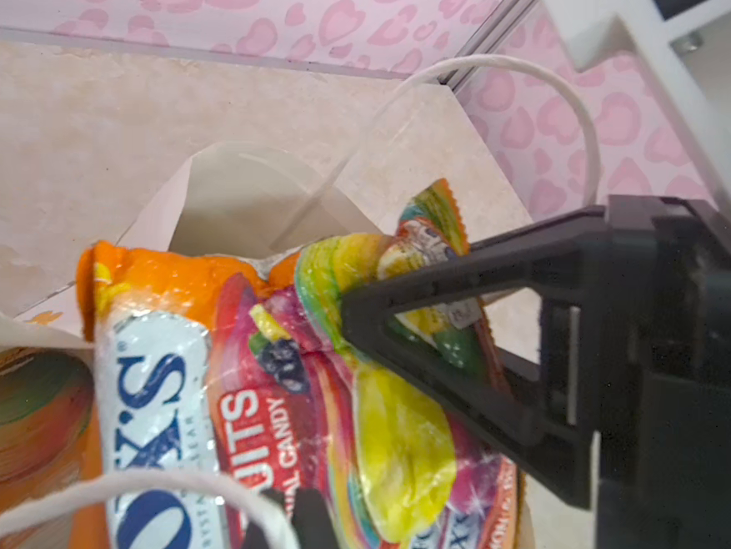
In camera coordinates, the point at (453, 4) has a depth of 83.8 centimetres.
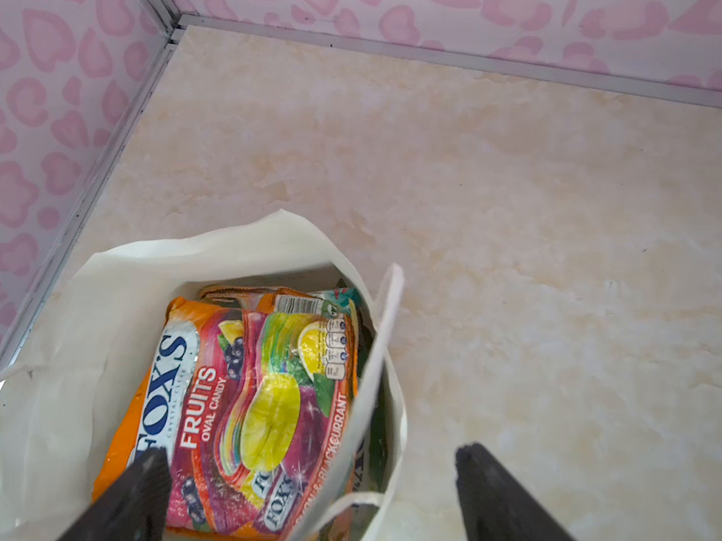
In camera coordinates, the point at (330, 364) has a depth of 22.4 centimetres.
